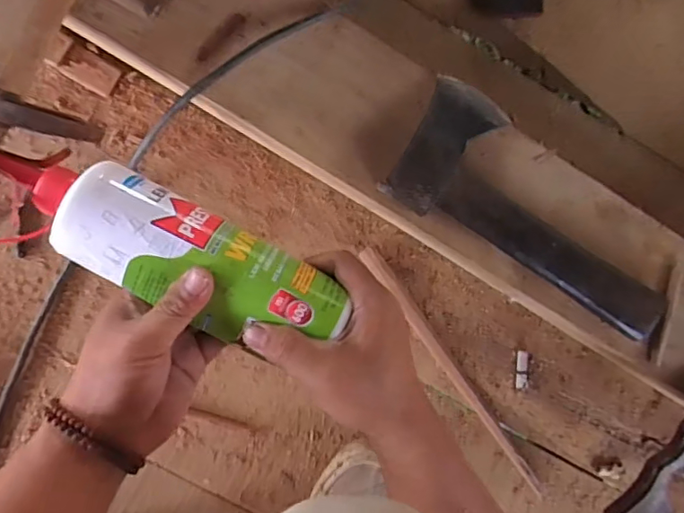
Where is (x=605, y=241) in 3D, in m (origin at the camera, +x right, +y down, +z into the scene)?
(0.235, -0.014, 0.455)

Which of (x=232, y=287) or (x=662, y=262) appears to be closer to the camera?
(x=232, y=287)

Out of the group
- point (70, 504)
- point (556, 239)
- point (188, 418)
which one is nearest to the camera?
point (70, 504)

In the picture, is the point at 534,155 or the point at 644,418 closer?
the point at 534,155

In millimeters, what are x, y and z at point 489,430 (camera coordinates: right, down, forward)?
(150, 177, 525)

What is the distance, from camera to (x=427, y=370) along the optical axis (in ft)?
1.746

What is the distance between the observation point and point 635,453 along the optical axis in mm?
532

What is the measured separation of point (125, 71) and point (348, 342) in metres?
0.365

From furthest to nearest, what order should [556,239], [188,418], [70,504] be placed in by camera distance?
[188,418]
[556,239]
[70,504]

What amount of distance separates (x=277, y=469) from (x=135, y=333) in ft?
0.890

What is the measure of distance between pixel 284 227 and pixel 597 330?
30.7 centimetres

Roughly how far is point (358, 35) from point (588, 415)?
1.450 feet

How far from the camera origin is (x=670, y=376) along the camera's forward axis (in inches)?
19.06

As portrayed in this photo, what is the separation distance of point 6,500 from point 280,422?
0.268 m

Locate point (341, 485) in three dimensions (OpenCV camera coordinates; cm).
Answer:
(0.0, 21.1, 48.2)

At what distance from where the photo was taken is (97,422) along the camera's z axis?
0.300m

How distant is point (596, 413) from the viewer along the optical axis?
0.540 m

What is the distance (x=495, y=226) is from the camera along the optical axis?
432 mm

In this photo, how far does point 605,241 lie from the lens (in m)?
0.455

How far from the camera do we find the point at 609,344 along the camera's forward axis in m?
0.455

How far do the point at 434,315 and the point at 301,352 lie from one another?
0.251 metres

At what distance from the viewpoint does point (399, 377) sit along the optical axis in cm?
32.6

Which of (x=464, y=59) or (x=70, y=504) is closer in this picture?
(x=70, y=504)
